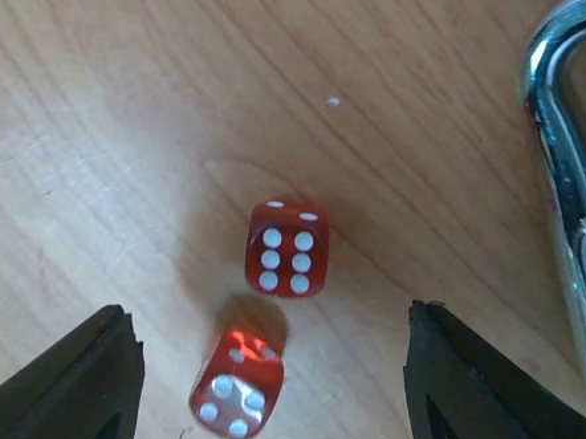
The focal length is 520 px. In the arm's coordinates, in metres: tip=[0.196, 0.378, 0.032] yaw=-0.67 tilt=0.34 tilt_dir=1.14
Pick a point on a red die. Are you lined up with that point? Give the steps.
Red die: pixel (289, 234)
Spot straight below the gripper: (280, 288)
Gap right in the image ≈ 0.003 m
Gap up in the image ≈ 0.017 m
Image right, in the arm's axes = (cos(yaw), sin(yaw)) = (cos(-0.67), sin(-0.67)) = (0.784, -0.621)
Image up, in the arm's axes = (-sin(yaw), cos(yaw)) = (0.621, 0.784)
Move = gap right * image right + gap up * image up = 0.003 * (0.784, -0.621) + 0.017 * (0.621, 0.784) = (0.013, 0.011) m
Target = tip + move = (0.196, 0.378) + (0.013, 0.011) = (0.209, 0.389) m
Length of the move = sqrt(0.013^2 + 0.011^2) = 0.017 m
Lined up (within 0.02 m)? 0.017 < 0.02, so yes
